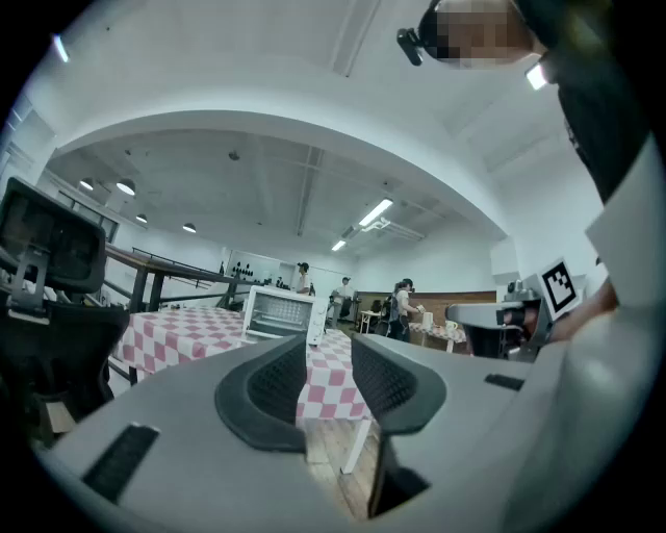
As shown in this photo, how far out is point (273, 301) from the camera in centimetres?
98.8

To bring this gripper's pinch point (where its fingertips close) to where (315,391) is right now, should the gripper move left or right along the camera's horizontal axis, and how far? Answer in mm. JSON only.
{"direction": "left", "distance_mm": 69}

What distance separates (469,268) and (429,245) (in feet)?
3.997

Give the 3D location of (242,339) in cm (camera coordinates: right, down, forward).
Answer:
(-43.7, 38.1, 67.4)

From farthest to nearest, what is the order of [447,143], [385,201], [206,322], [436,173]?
[385,201] > [447,143] > [436,173] > [206,322]

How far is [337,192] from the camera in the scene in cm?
357.5

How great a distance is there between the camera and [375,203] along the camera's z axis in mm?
3685

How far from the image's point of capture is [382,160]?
3.628 ft

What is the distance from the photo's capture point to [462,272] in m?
2.451

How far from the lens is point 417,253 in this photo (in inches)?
146.73

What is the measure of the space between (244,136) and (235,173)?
1.300m

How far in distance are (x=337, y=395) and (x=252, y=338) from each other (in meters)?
0.498

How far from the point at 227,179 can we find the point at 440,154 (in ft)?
15.627

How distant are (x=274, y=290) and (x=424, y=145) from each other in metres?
1.853

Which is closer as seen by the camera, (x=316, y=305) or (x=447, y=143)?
(x=316, y=305)

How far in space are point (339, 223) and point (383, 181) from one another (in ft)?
7.746

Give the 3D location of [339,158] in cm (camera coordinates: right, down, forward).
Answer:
(16.0, -191.6, 255.6)

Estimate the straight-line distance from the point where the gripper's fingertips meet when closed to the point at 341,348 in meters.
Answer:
0.879

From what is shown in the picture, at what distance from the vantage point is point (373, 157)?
109.7cm

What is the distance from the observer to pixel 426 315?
2.263 meters

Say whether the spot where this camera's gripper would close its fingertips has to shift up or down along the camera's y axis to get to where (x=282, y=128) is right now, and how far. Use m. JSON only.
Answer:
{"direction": "up", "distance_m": 1.071}

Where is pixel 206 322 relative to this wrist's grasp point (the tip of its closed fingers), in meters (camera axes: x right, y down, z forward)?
(-0.727, 0.288, 0.625)

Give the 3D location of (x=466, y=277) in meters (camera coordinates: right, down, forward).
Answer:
(2.493, 0.261, 2.349)

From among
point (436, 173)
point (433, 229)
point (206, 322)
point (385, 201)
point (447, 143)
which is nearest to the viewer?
point (206, 322)

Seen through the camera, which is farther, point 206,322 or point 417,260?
point 417,260

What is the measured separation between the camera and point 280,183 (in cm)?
362.1

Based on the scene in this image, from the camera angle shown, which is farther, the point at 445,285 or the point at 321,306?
the point at 445,285
